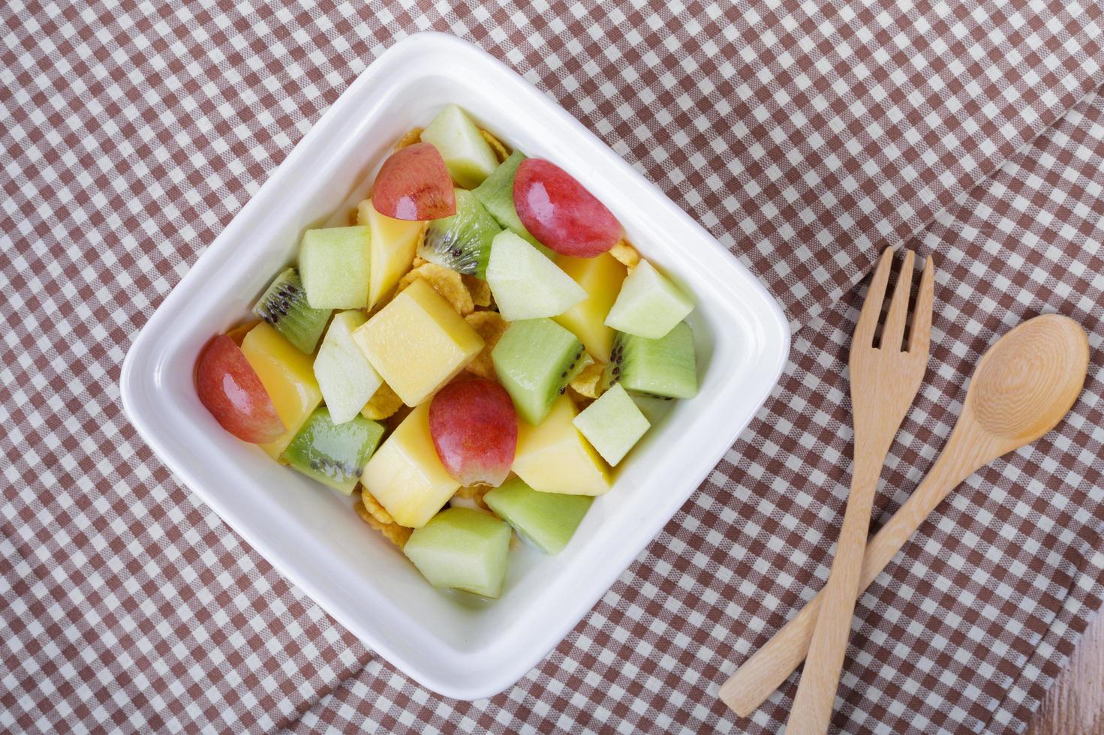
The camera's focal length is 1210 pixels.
Seen from the camera, the yellow mango cube seen at column 283, row 381 lies at a depth of 0.293m.
Seen from the camera, the white square bowl seen at column 319, row 513 lies at a depth of 0.302m.
Seen from the camera, the kiwi slice seen at column 536, row 364 lies at a depth of 0.292m.
Seen from the camera, the wooden spoon seen at column 975, row 439 lies at a depth of 0.346m.
Seen from the camera, the green melon cube seen at column 461, row 550 lies at a depth of 0.301m.
